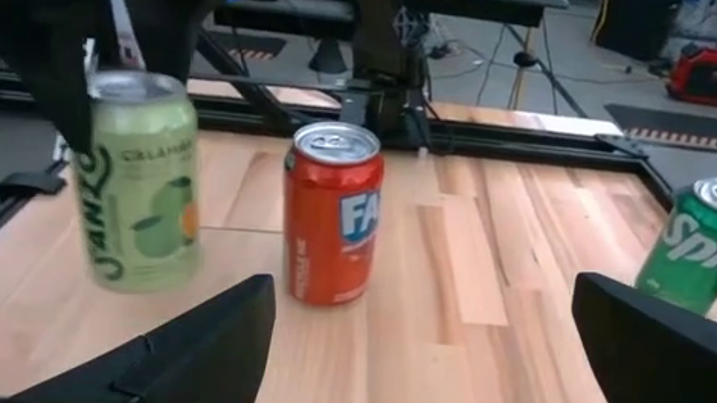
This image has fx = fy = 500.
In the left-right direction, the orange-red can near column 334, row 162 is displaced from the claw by 4 centimeters to the left.
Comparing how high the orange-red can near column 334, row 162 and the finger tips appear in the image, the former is higher.
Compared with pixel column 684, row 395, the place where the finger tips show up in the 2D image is higher.
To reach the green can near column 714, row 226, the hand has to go right.
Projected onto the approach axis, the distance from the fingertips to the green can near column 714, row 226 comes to 27 centimeters.
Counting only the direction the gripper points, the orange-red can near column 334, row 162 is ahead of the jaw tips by 19 centimeters.
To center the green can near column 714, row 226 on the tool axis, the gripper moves 26 centimeters to the right and 10 centimeters down.
